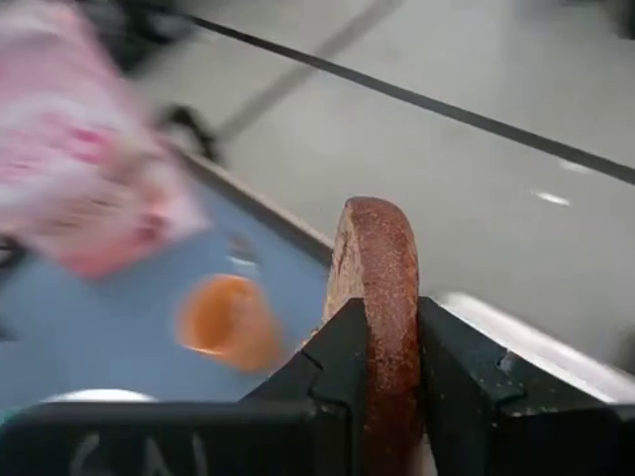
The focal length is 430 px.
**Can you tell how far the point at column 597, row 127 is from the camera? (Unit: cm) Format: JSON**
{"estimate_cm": 153.6}

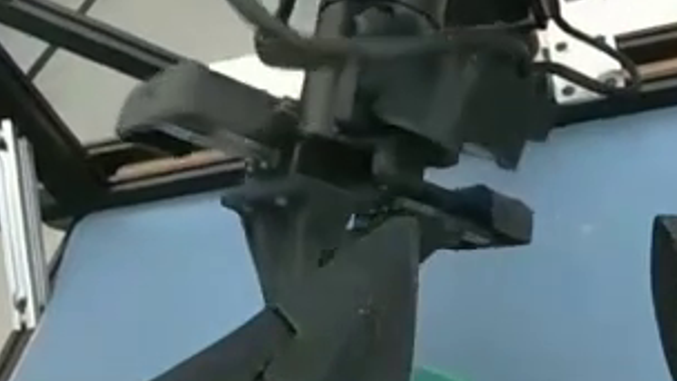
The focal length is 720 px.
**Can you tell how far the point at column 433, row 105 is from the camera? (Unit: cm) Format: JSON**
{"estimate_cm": 26.7}

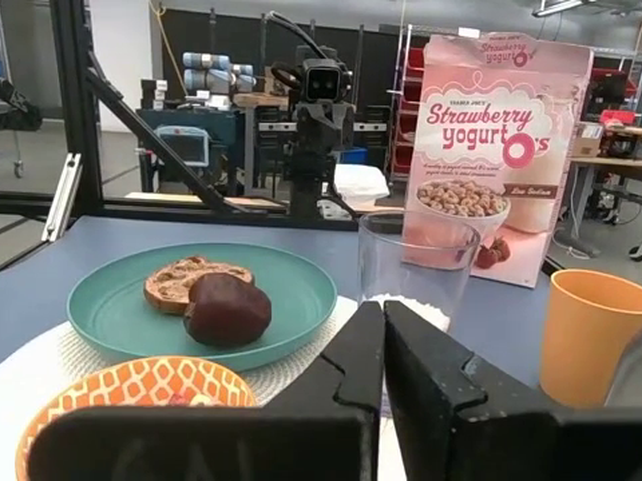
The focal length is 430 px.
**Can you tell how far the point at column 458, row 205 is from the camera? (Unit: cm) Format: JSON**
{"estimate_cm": 58.7}

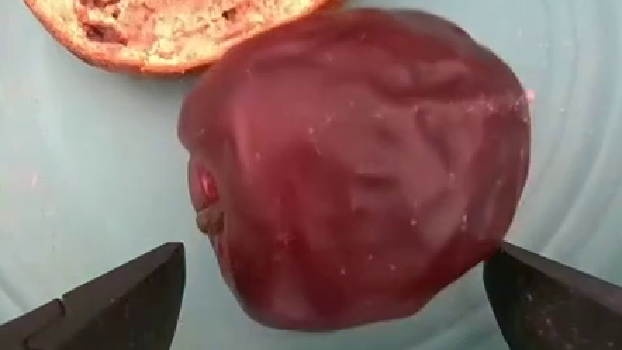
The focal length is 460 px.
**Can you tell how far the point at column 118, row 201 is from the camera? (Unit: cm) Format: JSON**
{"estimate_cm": 14.0}

